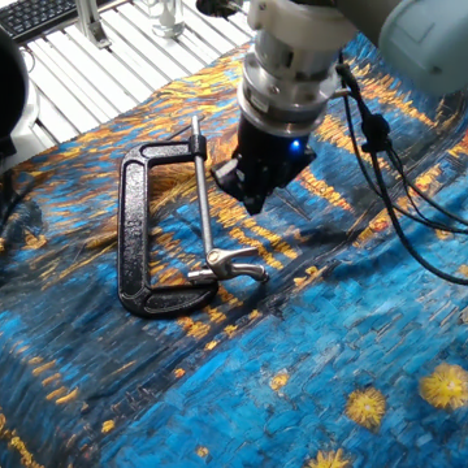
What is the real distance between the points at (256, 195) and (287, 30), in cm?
23.2
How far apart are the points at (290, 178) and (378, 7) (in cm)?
30.8
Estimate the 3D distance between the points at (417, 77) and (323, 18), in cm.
11.3
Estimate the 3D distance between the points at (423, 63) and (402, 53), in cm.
1.8
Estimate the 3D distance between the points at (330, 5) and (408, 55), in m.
0.100
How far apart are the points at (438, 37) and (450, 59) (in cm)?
1.6
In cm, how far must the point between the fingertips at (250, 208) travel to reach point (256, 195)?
4.7
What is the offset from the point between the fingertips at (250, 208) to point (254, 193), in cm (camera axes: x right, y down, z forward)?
0.6, -1.5, -5.0
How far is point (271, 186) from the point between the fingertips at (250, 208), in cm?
5.5
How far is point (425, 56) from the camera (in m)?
0.385
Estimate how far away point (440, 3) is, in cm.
37.6
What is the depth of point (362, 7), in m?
0.412
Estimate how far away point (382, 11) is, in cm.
39.8
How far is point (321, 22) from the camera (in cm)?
47.6
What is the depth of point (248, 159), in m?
0.622
